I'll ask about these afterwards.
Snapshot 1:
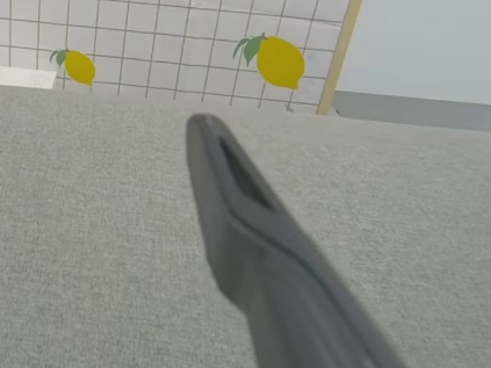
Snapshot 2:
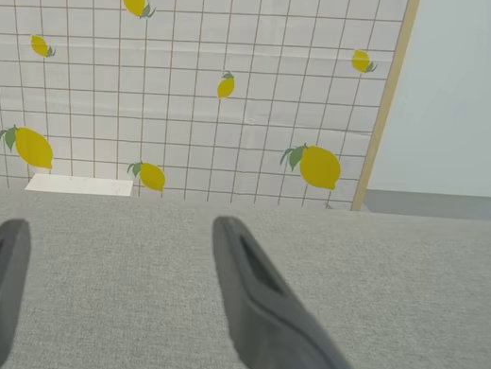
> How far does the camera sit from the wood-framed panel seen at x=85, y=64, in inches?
About 33.7 in
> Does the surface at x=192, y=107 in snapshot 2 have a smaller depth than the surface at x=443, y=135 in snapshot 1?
No
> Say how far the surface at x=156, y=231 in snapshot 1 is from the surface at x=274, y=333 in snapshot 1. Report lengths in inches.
About 9.7 in
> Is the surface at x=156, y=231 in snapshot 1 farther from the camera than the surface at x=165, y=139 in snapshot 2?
No
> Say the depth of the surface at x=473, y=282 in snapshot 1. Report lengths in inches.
About 14.0 in
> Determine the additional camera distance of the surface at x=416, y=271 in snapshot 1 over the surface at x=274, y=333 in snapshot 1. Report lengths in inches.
About 10.7 in
